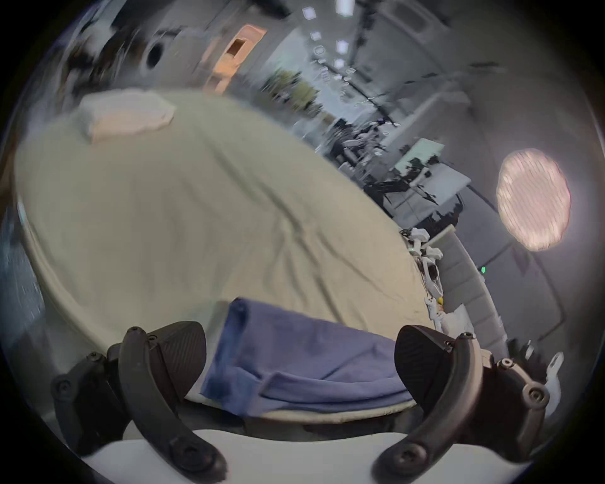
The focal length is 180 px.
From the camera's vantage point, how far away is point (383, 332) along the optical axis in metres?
0.369

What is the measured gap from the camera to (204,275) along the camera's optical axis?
0.653 feet

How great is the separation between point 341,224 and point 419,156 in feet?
13.745

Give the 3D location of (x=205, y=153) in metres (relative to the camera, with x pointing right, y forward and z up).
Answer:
(-0.222, 0.336, 0.204)

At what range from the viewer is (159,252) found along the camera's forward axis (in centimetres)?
17.3

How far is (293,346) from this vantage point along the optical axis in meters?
0.214

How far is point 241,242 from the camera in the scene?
26.8 centimetres

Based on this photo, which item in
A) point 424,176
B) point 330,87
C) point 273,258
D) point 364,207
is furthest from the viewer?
point 330,87

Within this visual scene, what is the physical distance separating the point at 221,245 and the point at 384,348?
0.371m

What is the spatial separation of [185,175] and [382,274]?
0.598m

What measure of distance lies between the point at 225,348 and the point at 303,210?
0.359 m

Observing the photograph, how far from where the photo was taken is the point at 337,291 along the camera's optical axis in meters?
0.347

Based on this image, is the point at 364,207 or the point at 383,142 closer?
the point at 364,207

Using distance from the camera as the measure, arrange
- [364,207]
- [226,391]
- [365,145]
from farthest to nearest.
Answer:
[365,145] > [364,207] > [226,391]

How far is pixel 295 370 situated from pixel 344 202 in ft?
2.075

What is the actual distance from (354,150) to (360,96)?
3788mm

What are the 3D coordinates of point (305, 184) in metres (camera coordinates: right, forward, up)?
(0.008, 0.561, 0.189)

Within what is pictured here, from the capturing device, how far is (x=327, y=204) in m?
0.572

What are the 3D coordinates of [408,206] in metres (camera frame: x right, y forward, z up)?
(2.147, 3.173, 0.740)

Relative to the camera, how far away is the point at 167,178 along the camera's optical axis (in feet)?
0.771

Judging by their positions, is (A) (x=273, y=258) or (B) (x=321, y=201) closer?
(A) (x=273, y=258)

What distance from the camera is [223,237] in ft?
0.822

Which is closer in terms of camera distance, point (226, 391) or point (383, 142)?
point (226, 391)
